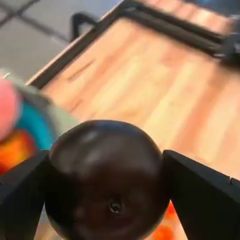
How far is the dark plum at x=105, y=177 from the end of the gripper fingers, in inches? A rough figure will do. Format: JSON
Answer: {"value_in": 1}
How far does the blue bowl at x=35, y=120 sit to either side of the jaws, in inches? A rough figure will do. Format: JSON Positive means right.
Answer: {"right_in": -3}
Please estimate how far the blue bowl at x=35, y=120 lies ahead of the gripper tips along its pointing axis. (Unit: inches) A rough figure will do. Format: JSON
Answer: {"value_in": 5}
